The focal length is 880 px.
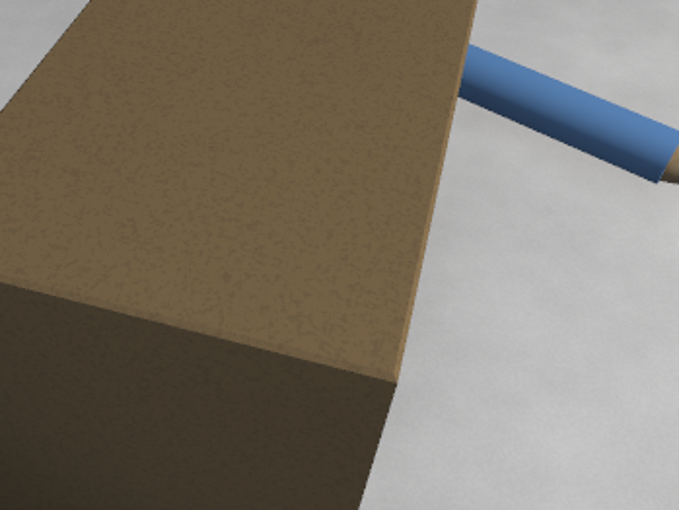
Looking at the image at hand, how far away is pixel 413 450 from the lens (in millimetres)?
194

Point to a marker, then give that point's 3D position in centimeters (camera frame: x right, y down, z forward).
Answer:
(592, 125), at (7.5, -3.8, 26.9)

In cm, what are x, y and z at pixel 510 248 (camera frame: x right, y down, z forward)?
(4.7, -0.2, 24.5)

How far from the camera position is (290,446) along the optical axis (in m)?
0.128

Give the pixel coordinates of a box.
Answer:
(209,224)

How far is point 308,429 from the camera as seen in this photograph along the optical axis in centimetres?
12.4

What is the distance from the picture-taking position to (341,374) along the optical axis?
0.114m

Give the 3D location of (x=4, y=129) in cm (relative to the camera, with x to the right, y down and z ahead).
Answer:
(-5.3, -2.0, 13.7)

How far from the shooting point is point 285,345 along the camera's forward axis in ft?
0.374

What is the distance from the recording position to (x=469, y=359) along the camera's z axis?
0.706 ft

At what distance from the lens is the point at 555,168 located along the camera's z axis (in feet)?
0.896

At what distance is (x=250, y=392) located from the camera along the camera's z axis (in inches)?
4.77
